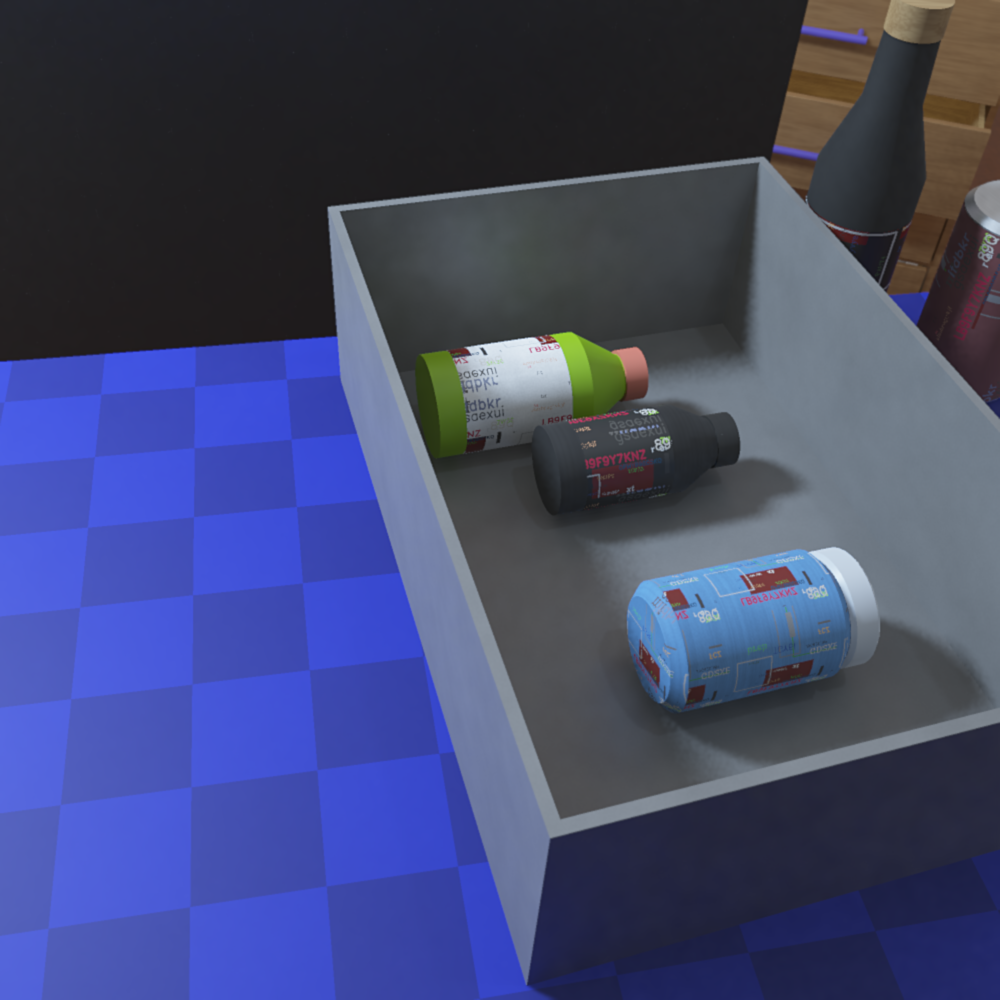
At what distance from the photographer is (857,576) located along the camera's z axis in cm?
51.0

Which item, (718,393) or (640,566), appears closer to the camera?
(640,566)

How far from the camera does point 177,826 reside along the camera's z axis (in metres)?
0.476

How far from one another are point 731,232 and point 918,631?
0.889 feet

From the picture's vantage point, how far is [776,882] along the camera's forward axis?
43.5 cm

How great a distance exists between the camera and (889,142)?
23.17 inches

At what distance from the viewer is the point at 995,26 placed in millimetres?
1530

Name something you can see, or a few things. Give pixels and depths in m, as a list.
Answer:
- jar [751,627]: 0.490 m

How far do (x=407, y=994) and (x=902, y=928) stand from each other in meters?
0.204

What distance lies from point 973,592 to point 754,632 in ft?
0.406

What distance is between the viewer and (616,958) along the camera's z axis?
0.443m

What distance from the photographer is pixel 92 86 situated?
0.925m

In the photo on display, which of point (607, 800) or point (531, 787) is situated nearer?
point (531, 787)

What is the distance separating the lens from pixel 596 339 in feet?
2.354

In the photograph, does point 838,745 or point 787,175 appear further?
point 787,175

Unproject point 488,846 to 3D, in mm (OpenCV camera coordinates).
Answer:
(-5, 144, 464)

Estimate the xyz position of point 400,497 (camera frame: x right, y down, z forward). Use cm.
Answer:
(-4.7, -0.1, 53.1)

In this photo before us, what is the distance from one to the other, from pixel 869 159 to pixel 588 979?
433 millimetres
